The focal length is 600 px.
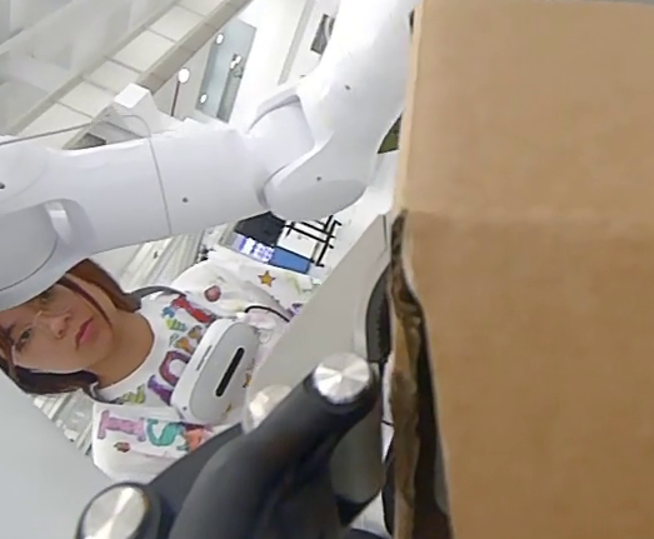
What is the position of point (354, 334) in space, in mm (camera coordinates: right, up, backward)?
(4, -10, -94)

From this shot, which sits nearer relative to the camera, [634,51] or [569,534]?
[569,534]

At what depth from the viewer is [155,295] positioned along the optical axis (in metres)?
0.963

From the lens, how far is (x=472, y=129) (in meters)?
0.070

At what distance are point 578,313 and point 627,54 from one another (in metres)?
0.059

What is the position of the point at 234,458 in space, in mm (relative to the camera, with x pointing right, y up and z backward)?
(-11, -23, -79)

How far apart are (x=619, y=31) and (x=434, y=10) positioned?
3.5cm

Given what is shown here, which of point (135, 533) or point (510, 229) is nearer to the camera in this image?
point (510, 229)

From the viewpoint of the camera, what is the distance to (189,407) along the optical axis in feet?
2.748

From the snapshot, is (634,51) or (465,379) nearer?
(465,379)

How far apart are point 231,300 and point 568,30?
0.865 meters

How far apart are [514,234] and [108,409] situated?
0.928 meters

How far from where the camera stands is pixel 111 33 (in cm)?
577.0

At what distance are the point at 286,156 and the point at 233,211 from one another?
70mm

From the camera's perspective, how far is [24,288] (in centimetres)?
53.1

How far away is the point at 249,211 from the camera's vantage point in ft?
1.846

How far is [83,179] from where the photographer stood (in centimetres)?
51.5

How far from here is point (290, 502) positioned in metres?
0.078

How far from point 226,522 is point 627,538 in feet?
0.140

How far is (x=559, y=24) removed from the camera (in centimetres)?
9.9

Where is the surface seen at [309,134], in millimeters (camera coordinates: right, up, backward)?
(-16, 122, -529)
